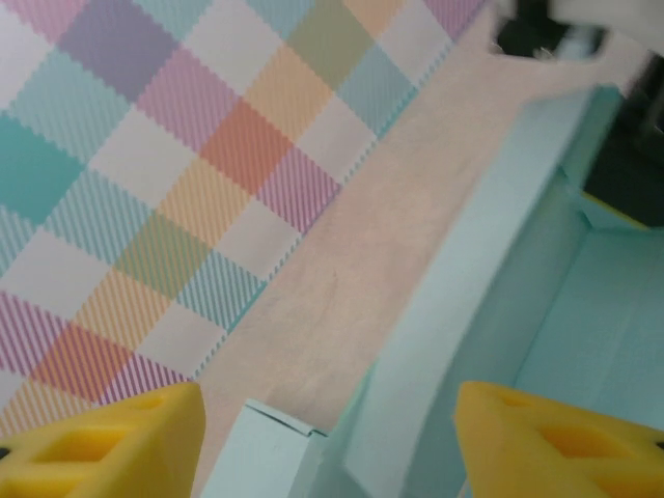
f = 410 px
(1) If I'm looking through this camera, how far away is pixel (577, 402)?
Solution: 193 millimeters
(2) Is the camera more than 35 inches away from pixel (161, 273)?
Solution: Nope
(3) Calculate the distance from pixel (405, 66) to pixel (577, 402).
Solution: 498 millimeters
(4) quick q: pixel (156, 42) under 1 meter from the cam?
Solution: Yep
